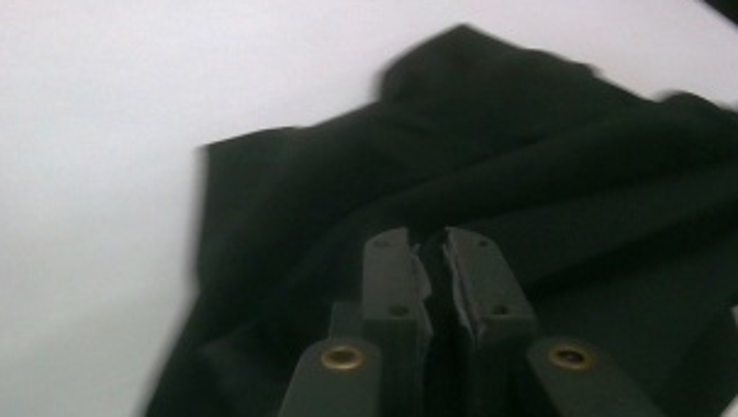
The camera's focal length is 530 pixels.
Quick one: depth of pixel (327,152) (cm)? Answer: About 21.7 cm from the camera.
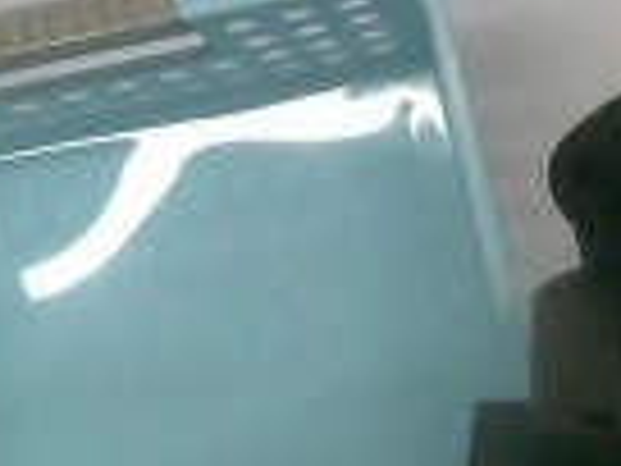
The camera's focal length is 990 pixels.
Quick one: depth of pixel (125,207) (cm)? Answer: About 34.5 cm from the camera.
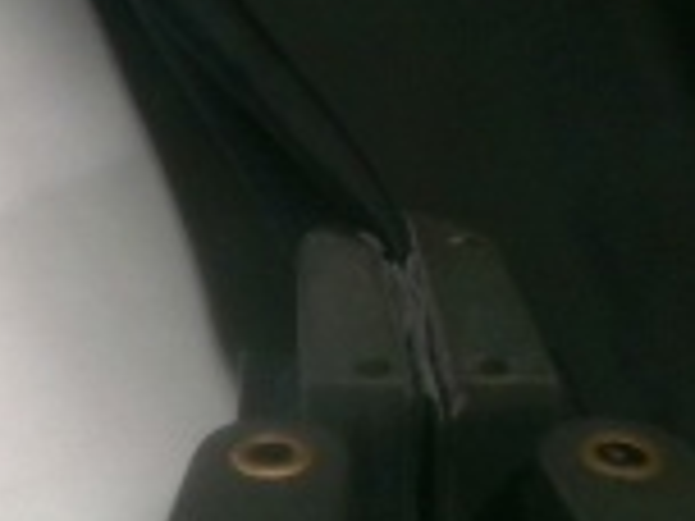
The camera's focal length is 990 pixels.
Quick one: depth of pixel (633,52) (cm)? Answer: About 19.8 cm from the camera.
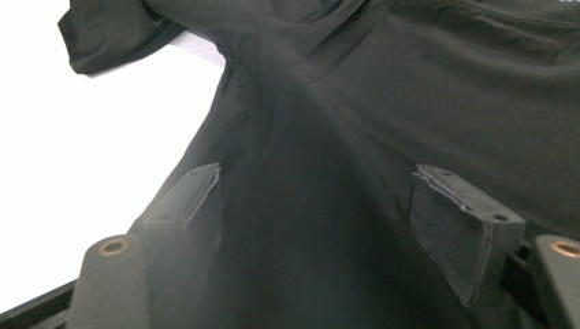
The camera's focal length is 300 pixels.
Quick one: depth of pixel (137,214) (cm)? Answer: About 14.5 cm from the camera.
